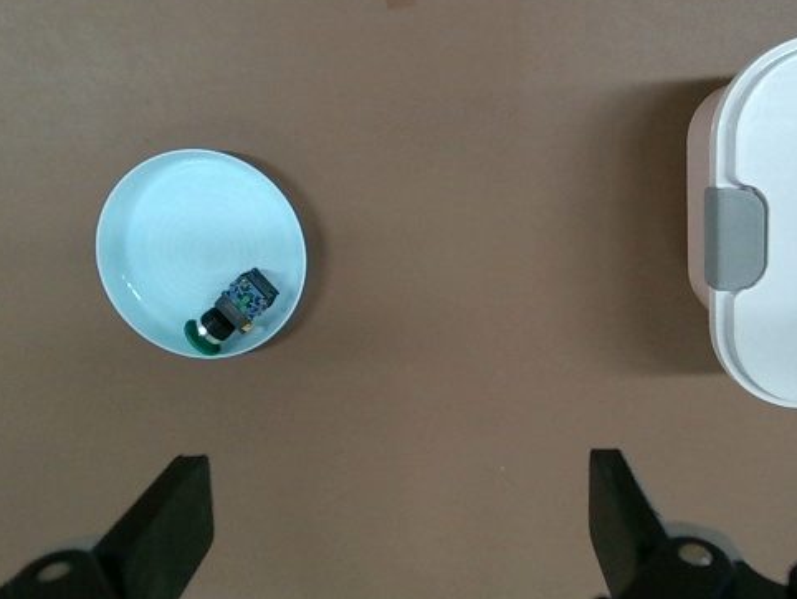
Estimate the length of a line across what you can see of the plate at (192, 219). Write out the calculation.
True span ≈ 18.7 cm
Opposite edges: (96, 253), (305, 253)
Span in the image = 305 - 96 = 209 px
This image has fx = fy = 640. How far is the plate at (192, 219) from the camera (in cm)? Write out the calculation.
Depth = focal length * true span / span in the image = 640 * 18.7 / 209 = 57.3 cm
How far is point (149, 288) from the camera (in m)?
0.579
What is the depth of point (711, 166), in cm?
39.8
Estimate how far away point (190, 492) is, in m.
0.138
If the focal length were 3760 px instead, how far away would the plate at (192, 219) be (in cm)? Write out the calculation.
Depth = focal length * true span / span in the image = 3760 * 18.7 / 209 = 336.4 cm
